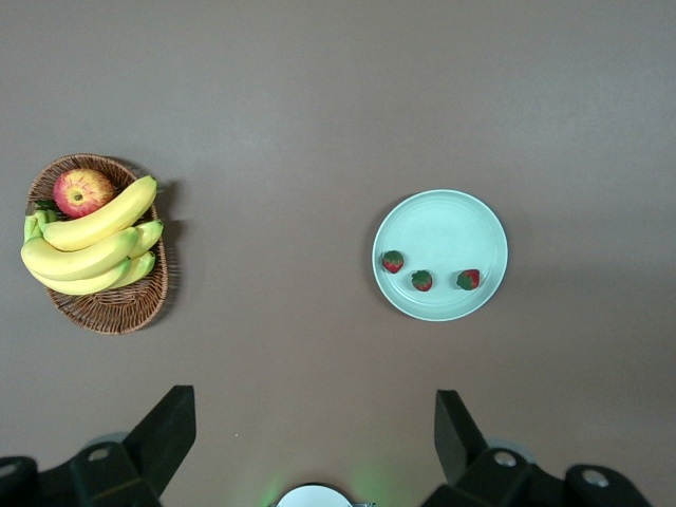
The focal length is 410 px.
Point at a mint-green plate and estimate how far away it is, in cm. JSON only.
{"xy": [445, 231], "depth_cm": 61.7}
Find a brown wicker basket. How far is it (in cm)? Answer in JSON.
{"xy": [120, 311], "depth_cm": 66.2}
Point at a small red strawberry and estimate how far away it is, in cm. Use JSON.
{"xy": [420, 279], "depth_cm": 61.1}
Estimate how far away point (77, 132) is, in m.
0.618
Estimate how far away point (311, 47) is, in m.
0.580
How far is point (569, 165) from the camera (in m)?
0.595
